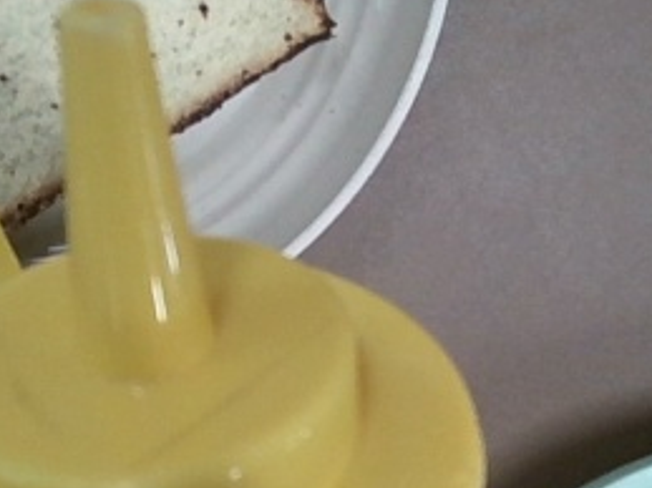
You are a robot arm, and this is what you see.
Query: At what distance from the camera does the spot at pixel (489,242) appear? Answer in a sentence.
Result: I'd estimate 10.0 in.
Query: Tell me whether the spot at pixel (283,215) is closer to the camera than the spot at pixel (552,303).
Result: Yes
Query: Is the spot at pixel (602,408) less than 7 in out from the lens?
Result: No
Query: At what distance from the camera does the spot at pixel (499,396) appear? Tell me briefly.
Result: About 10.4 in.
Query: Estimate the camera's range to the spot at pixel (527,31). Tell me briefly.
Result: Estimated at 9.6 in.
